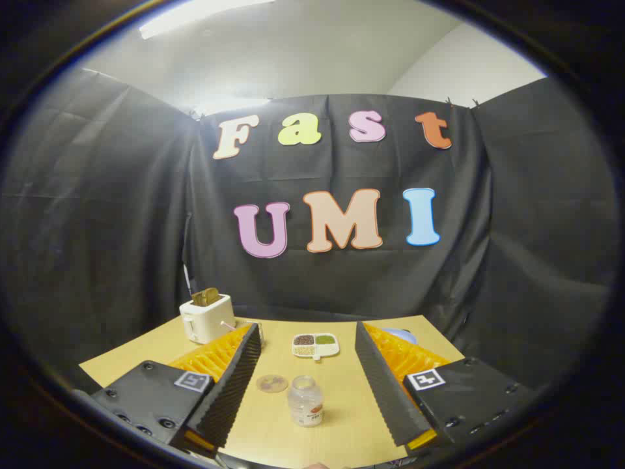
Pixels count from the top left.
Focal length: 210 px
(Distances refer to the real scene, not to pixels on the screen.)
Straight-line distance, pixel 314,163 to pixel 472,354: 141.8 centimeters.
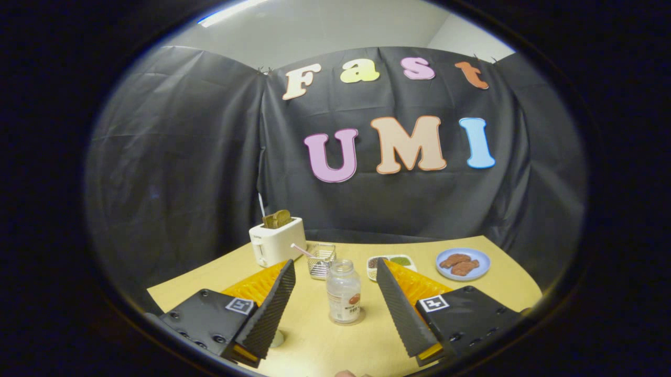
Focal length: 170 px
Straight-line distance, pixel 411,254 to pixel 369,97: 87.8 centimeters.
